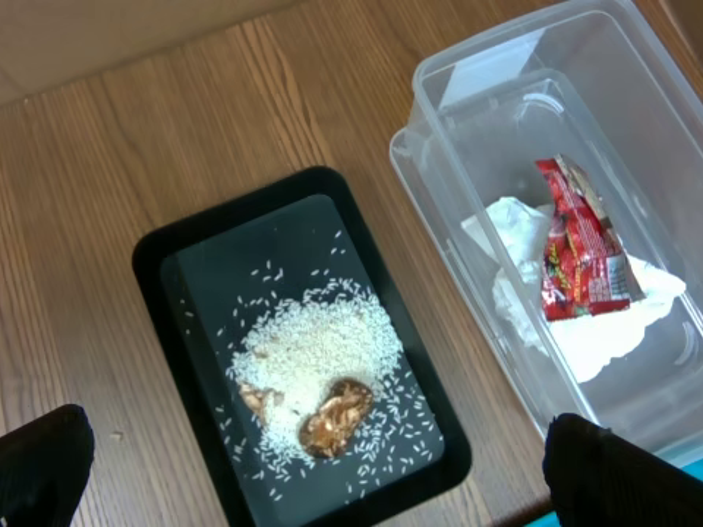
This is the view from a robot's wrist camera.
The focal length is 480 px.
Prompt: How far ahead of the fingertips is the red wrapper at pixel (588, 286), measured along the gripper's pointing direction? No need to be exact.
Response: 10 in

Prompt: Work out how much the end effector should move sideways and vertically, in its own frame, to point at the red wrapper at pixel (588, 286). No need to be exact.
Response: 8 in right and 4 in down

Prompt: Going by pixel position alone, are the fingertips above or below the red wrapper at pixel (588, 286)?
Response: below

